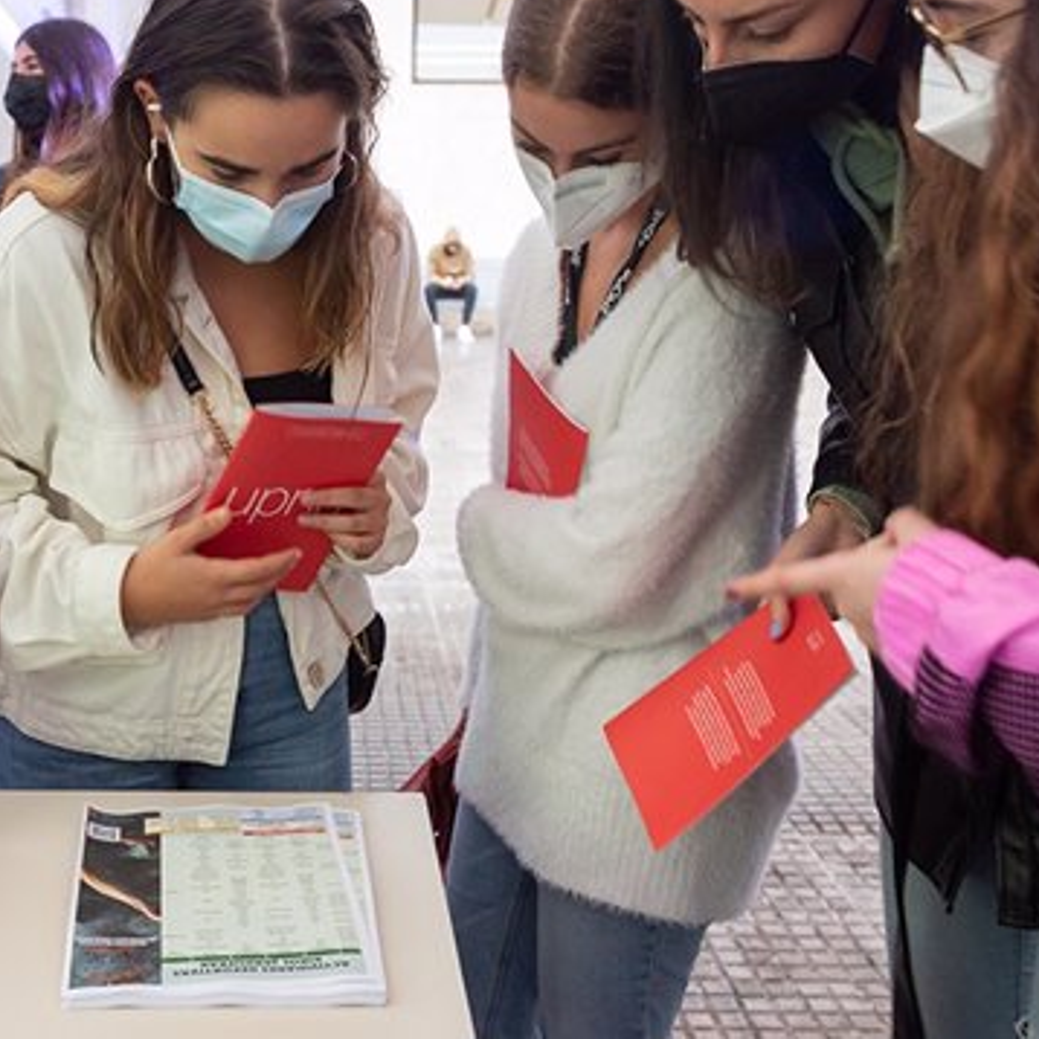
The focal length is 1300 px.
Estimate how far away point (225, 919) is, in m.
0.969
